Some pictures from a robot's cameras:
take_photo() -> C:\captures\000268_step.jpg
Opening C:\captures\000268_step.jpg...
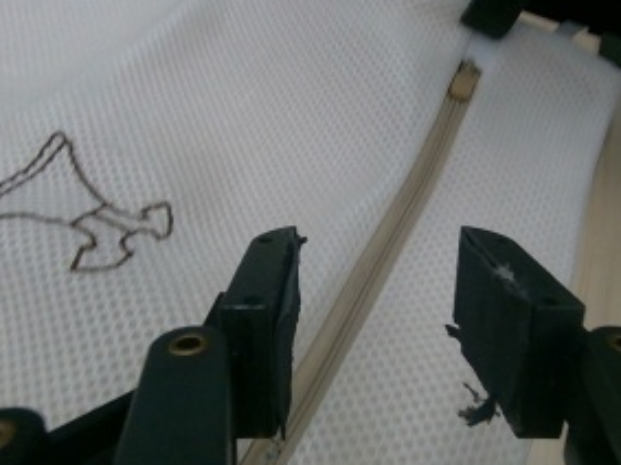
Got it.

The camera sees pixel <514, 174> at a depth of 9.3 inches.
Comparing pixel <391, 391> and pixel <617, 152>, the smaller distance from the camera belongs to pixel <391, 391>.
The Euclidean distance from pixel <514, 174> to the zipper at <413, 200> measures 2.3 inches.
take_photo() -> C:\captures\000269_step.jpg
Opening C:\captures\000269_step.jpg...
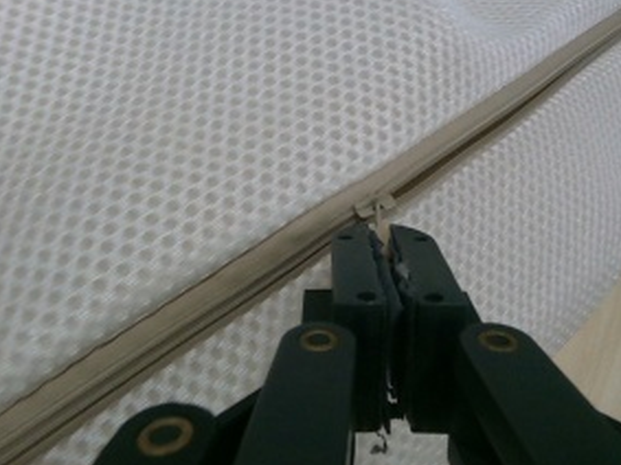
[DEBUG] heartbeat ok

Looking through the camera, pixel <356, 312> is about 3.0 inches away.
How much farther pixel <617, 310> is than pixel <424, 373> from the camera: 4.1 inches.
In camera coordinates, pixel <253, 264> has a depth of 4.5 inches.
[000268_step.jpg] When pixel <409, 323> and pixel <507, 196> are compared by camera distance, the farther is pixel <507, 196>.
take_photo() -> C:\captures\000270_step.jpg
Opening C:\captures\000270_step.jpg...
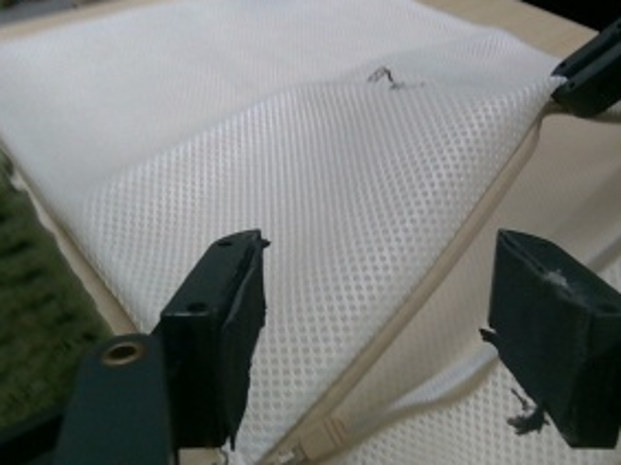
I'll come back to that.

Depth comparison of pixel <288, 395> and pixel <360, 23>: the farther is pixel <360, 23>.
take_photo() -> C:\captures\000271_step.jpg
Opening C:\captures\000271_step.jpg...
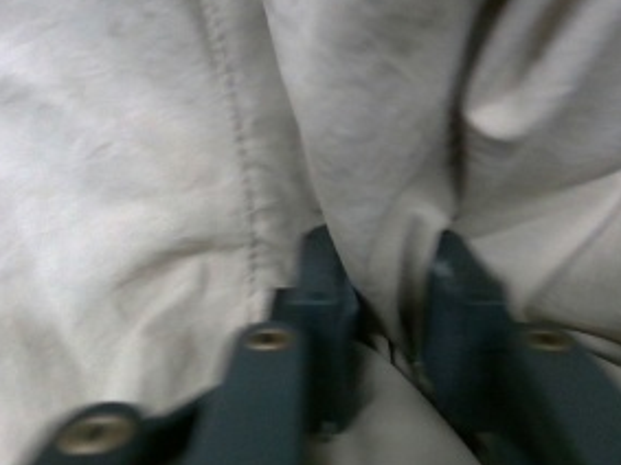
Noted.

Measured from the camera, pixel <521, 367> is 2.6 inches away.
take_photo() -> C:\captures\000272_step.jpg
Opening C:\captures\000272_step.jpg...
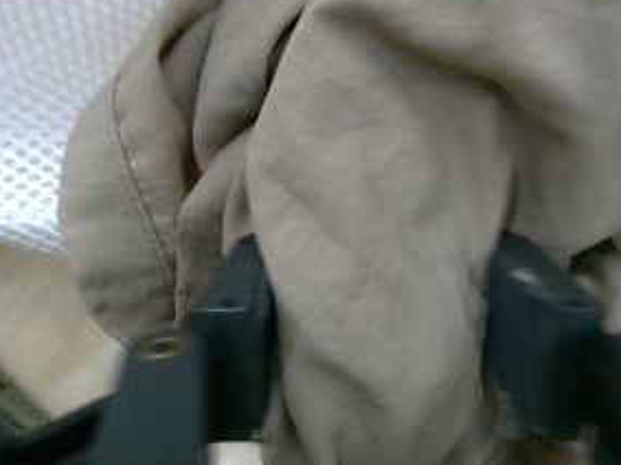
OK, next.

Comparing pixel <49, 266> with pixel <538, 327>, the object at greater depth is pixel <49, 266>.
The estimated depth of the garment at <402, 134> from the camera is 2.9 inches.
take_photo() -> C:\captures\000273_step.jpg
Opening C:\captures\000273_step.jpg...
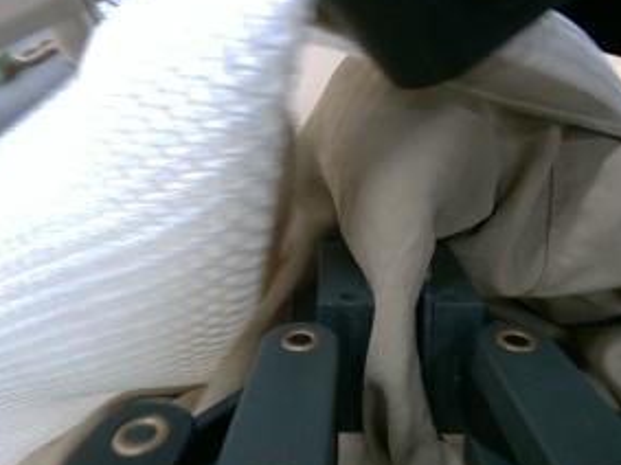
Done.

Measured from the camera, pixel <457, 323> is 2.9 inches away.
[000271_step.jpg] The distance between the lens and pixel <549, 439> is 2.1 inches.
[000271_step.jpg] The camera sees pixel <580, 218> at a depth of 4.2 inches.
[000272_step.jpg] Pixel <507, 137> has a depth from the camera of 3.0 inches.
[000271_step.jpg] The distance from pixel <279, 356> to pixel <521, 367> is 1.3 inches.
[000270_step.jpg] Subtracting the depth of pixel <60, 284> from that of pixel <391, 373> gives 2.6 inches.
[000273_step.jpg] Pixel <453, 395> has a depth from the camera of 3.0 inches.
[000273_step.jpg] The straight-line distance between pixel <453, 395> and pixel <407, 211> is 1.2 inches.
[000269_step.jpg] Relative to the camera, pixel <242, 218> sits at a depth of 4.7 inches.
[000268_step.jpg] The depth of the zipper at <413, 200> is 8.8 inches.
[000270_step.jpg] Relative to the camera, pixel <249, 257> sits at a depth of 3.7 inches.
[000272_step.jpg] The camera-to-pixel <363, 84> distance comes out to 2.9 inches.
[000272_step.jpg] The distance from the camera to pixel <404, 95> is 2.9 inches.
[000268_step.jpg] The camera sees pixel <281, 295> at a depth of 3.2 inches.
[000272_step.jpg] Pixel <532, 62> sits 2.7 inches from the camera.
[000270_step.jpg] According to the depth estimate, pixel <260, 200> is 9.4 inches from the camera.
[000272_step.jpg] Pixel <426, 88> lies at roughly 2.9 inches from the camera.
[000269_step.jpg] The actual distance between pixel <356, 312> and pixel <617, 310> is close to 6.2 inches.
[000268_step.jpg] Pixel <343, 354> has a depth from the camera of 7.0 inches.
